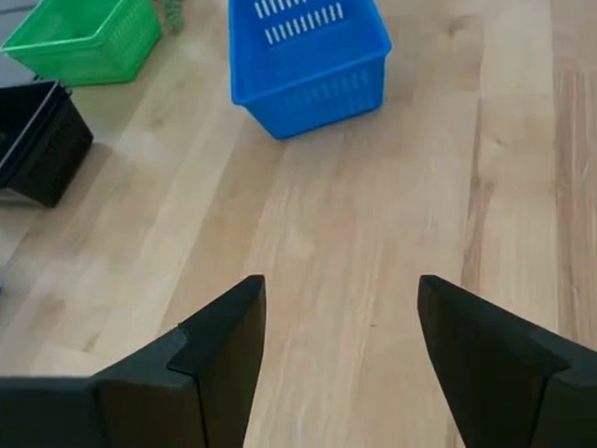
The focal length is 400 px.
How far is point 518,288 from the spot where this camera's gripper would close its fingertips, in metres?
0.150

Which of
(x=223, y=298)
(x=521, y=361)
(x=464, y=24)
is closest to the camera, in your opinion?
(x=521, y=361)

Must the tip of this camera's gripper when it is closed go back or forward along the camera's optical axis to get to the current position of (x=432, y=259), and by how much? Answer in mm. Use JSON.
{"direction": "forward", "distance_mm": 128}

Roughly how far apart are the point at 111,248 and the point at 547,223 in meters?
0.310

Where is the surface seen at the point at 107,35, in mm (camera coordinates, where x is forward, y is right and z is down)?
(403, -190, -188)

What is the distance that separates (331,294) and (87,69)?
0.383 m

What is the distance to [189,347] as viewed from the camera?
67 mm

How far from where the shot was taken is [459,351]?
81 millimetres

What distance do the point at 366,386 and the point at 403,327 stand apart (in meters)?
0.037

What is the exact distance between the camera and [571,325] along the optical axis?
19.6 centimetres

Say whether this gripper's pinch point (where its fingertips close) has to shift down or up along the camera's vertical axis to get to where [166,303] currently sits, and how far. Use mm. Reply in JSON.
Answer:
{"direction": "down", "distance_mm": 35}

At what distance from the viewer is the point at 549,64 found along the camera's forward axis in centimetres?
28.5

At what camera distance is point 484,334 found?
2.82 inches

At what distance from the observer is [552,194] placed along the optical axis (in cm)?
23.4

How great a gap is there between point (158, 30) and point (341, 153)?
12.43 inches

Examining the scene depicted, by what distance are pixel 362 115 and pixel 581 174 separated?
15.4 cm

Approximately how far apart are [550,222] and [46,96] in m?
0.430

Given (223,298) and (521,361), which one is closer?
(521,361)

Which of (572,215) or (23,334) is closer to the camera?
(572,215)

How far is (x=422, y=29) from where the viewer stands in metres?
0.347

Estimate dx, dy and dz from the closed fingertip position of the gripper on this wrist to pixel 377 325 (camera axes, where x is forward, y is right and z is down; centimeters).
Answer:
(11.7, 3.3, 3.7)

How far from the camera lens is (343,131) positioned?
313 mm

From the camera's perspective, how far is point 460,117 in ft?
0.934

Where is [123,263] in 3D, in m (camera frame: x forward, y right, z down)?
(0.313, -0.135, 0.030)

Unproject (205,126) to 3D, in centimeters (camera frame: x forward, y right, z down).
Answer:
(37.0, -8.5, -8.9)

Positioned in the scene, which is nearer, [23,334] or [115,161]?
[23,334]

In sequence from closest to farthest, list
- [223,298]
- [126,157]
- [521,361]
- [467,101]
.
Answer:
[521,361]
[223,298]
[467,101]
[126,157]
